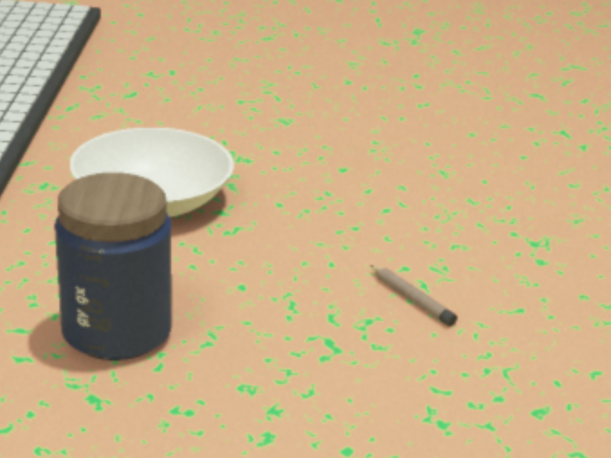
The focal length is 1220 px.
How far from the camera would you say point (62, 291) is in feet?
2.53

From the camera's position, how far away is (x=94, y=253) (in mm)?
738

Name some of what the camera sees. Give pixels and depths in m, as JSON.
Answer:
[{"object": "bowl", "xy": [161, 163], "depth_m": 1.004}, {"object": "pen", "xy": [415, 296], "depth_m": 0.855}]

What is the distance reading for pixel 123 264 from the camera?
0.74 meters

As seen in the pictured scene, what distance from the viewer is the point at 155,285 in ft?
2.51

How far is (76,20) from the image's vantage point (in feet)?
4.10

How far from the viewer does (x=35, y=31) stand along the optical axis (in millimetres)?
1220
